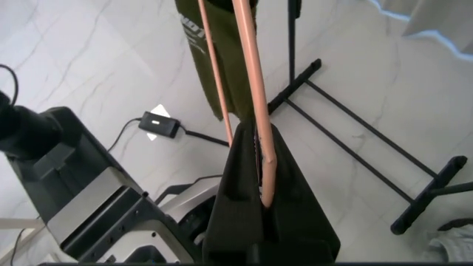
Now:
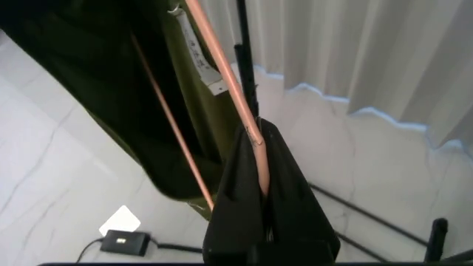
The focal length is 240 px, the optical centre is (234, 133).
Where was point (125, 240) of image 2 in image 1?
[159, 122]
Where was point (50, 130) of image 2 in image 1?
[95, 14]
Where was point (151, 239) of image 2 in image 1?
[180, 126]
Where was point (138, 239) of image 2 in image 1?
[170, 123]
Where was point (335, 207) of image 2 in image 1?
[355, 127]
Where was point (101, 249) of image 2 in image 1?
[139, 126]
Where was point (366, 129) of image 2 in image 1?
[418, 56]
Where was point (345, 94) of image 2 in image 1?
[408, 13]
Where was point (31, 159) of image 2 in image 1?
[80, 40]
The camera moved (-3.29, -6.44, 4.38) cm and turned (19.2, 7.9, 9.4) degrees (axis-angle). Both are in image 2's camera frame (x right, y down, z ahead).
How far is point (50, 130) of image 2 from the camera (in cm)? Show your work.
In image 1: (95, 14)
Lens distortion: small
Corrected for the turn = (95, 14) rotated by (-19.2, -7.9, -9.4) degrees = (50, 122)
Parallax in y = 122 - 130 = -8 px, too small to triangulate
Estimated depth: about 163.0 cm
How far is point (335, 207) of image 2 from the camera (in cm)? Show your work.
In image 1: (355, 127)
Lens distortion: small
Corrected for the turn = (355, 127) rotated by (-19.2, -7.9, -9.4) degrees = (323, 190)
Parallax in y = 190 - 207 = -17 px
Pixels from centre = 190 - 133 = 57 px
Depth = (focal length * move down - pixels from centre * move ahead) / parallax = (240 * (-6.44) - 57 * 4.38) / (-17) = (-1545.6 - 249.66) / (-17) = -1795.26 / (-17) = 105.6 cm
